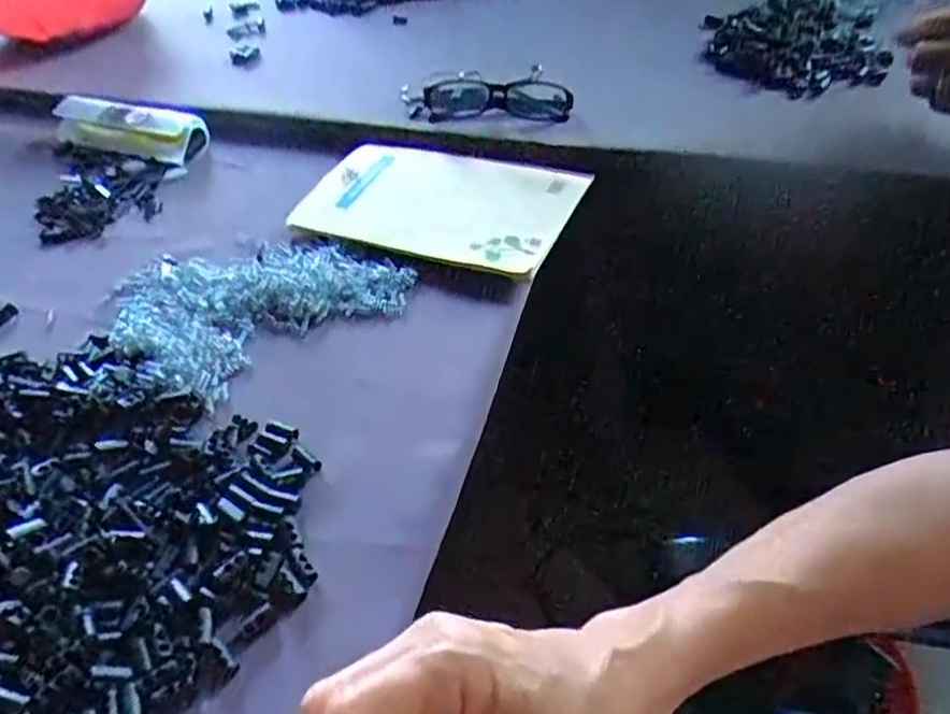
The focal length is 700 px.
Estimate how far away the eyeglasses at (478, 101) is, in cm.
62.6
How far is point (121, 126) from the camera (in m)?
0.63
